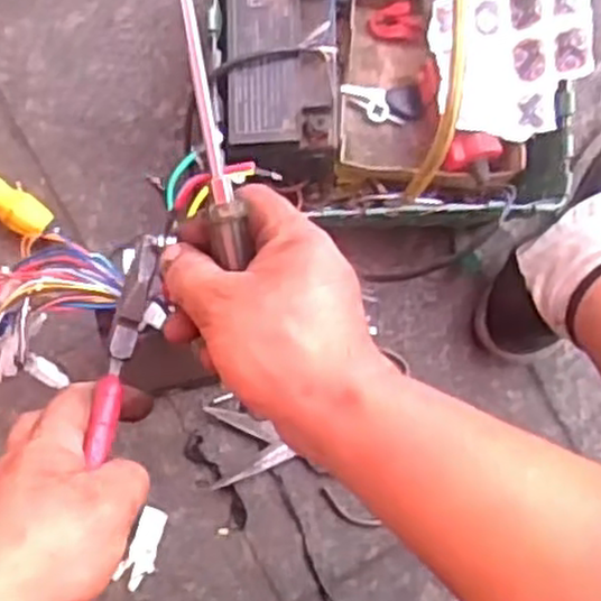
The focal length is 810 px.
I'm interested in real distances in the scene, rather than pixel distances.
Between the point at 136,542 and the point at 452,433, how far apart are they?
0.441m

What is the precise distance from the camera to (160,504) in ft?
2.293

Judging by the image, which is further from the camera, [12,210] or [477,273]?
[477,273]

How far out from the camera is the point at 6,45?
72.2 centimetres

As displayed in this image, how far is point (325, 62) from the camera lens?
2.130ft

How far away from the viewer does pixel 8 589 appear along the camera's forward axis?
0.299 m

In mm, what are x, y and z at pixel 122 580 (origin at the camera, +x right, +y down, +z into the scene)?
(-155, 247, 681)

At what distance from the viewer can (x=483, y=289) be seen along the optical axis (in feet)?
2.569

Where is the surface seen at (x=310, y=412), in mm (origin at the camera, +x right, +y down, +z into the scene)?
(3, 48, 349)

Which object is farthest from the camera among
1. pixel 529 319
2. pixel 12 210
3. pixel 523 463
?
pixel 529 319

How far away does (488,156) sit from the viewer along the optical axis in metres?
0.708

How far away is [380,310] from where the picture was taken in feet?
2.510

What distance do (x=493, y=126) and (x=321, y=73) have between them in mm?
156

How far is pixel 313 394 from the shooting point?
1.146 ft

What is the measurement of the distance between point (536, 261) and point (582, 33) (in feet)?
0.569

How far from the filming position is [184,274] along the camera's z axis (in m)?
0.395

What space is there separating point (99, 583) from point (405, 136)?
512 millimetres

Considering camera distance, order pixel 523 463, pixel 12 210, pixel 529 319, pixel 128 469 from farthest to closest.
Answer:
pixel 529 319
pixel 12 210
pixel 128 469
pixel 523 463

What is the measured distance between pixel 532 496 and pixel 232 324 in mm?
145

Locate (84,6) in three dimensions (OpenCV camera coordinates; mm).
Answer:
(-197, -262, 750)

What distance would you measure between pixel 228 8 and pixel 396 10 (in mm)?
172

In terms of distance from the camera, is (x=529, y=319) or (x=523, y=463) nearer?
(x=523, y=463)
